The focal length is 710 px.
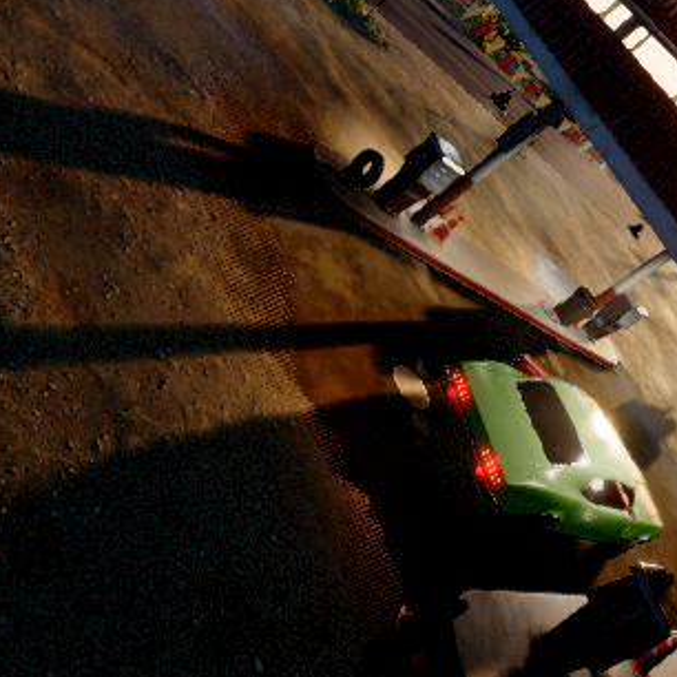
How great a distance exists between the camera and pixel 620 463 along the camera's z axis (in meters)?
9.77

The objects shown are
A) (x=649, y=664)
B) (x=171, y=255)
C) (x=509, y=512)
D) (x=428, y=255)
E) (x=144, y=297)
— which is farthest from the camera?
(x=428, y=255)

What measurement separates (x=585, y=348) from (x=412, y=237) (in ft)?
22.2

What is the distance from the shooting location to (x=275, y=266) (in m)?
9.08

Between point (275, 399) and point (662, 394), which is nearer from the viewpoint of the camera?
point (275, 399)

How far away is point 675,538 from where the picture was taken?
1443cm

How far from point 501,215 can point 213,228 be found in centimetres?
1165

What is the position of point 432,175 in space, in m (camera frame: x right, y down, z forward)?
(1.58, -2.74, 11.55)

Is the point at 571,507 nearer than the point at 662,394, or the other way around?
the point at 571,507

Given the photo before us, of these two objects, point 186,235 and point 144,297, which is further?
point 186,235

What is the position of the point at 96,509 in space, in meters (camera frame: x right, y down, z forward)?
(-1.64, 1.12, 5.56)

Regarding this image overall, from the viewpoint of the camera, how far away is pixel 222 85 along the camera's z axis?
10.7 meters

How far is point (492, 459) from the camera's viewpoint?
8.55 m

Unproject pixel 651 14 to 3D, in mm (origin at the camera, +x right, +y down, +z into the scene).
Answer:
(4181, -4306, 8417)

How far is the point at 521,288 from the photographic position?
1561cm

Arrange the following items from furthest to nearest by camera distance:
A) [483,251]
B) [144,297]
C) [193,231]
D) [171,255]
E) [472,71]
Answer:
1. [472,71]
2. [483,251]
3. [193,231]
4. [171,255]
5. [144,297]

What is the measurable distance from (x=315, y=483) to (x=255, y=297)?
88.2 inches

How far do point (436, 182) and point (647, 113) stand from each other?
5.96m

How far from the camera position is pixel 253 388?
24.5 ft

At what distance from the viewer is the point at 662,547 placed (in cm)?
1364

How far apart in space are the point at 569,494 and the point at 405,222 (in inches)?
222

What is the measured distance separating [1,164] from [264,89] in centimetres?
602

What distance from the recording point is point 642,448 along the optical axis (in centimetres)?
1631
